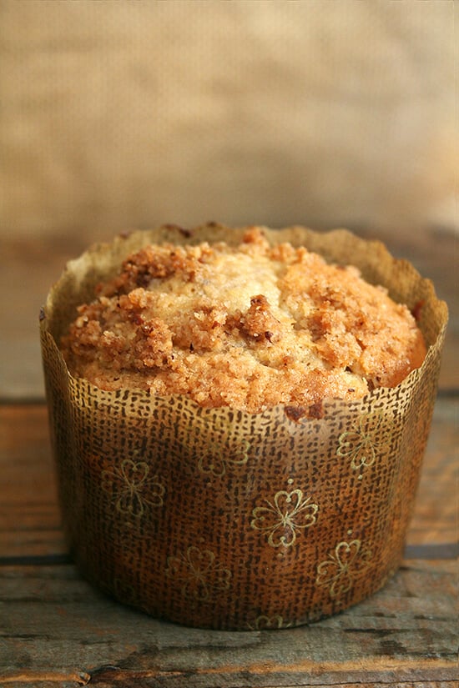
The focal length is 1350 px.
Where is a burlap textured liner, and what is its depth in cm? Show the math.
Position in the image: (238, 469)
Edges: (61, 479), (421, 459)
Span in the image = sqrt((421 - 61)^2 + (479 - 459)^2) = 361 px
True span: about 6.7 cm
Depth = focal length * true span / span in the image = 1350 * 6.7 / 361 = 25.1 cm
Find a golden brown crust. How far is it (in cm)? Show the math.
Position in the image: (242, 328)
Edges: (74, 323), (422, 338)
Span in the image = sqrt((422 - 74)^2 + (338 - 323)^2) = 348 px
True span: about 6.6 cm
Depth = focal length * true span / span in the image = 1350 * 6.6 / 348 = 25.6 cm
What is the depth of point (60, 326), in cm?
28.0
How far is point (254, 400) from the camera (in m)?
0.242
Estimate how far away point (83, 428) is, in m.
0.248
